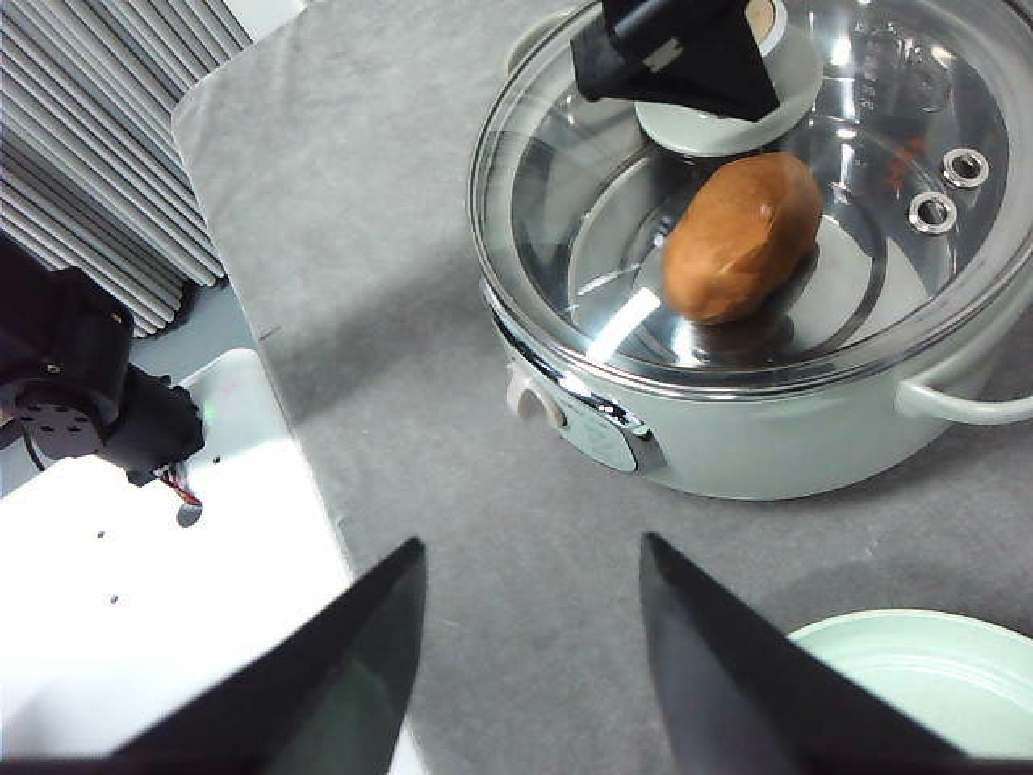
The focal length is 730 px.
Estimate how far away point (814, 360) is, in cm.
26.4
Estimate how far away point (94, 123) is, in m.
1.335
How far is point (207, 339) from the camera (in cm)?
165.2
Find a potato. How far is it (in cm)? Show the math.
Position in the image: (748, 230)
Edge pixels: (682, 313), (800, 162)
Size in pixels = √((800 − 682)² + (313 − 162)²) = 192 px
True size ≈ 8.9 cm
Distance = focal length × true size / size in pixels = 730 × 8.9 / 192 = 33.8 cm
